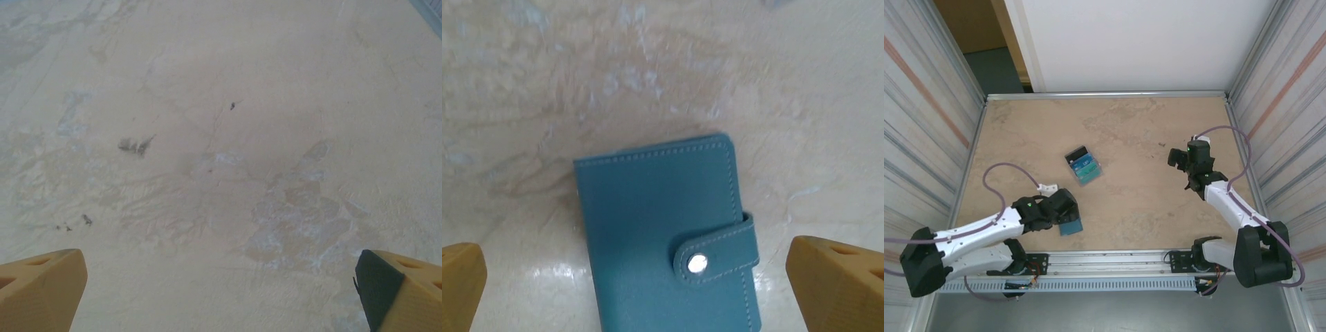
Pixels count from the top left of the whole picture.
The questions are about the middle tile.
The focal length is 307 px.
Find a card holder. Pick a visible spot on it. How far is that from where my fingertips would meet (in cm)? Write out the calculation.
Where the fingertips would meet: at (632, 253), depth ≈ 9.4 cm
Card holder: at (656, 222), depth ≈ 13.6 cm
Forward = object depth − fingertip depth = 13.6 − 9.4 = 4.2 cm
Right of the fingertips ≈ 1.1 cm
Down from the fingertips ≈ 0.2 cm
Total distance = √(forward² + right² + down²) = √(4.2² + 1.1² + 0.2²) = 4.3 cm
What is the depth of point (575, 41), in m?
0.150
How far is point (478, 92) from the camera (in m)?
0.144
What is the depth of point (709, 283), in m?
0.139
